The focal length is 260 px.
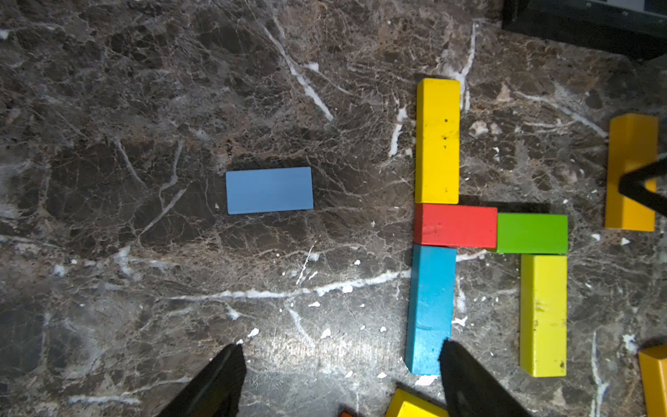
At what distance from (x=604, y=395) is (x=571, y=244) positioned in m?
0.123

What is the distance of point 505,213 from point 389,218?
8.9 centimetres

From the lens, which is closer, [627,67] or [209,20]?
[209,20]

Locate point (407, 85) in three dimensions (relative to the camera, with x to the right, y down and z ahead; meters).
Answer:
(0.060, -0.094, 0.208)

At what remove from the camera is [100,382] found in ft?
0.613

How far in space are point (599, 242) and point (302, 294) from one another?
0.840ft

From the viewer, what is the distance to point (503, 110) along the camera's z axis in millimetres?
213

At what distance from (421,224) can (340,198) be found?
0.065 meters

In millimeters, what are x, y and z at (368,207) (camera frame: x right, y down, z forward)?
(28, -1, 204)

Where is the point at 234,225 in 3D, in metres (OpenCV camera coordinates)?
(-0.075, 0.012, 0.197)

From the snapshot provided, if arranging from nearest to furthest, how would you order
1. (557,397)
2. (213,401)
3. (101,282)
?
(213,401)
(101,282)
(557,397)

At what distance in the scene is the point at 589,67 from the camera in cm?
22.0

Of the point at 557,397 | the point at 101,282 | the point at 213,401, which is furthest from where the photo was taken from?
the point at 557,397

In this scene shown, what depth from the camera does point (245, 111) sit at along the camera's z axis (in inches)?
7.84

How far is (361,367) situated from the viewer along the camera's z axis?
201 millimetres

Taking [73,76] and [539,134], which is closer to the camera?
[73,76]

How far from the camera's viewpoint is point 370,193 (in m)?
0.205

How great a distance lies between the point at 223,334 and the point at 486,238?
210 mm

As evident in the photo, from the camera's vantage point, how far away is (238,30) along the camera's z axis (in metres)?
0.200

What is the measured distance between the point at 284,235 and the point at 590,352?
274mm

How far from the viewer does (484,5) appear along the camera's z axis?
214mm

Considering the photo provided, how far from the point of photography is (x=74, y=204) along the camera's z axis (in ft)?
0.619
